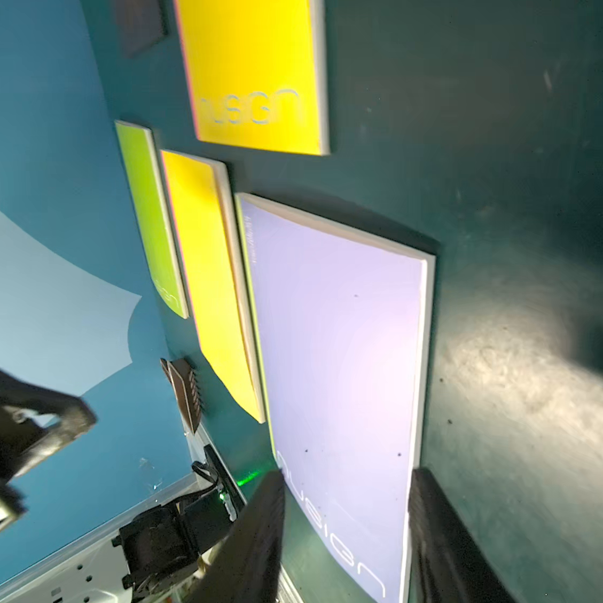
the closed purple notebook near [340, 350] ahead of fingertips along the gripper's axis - 86 mm.
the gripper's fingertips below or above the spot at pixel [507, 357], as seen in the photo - Below.
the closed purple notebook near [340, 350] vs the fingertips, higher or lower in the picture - Higher.
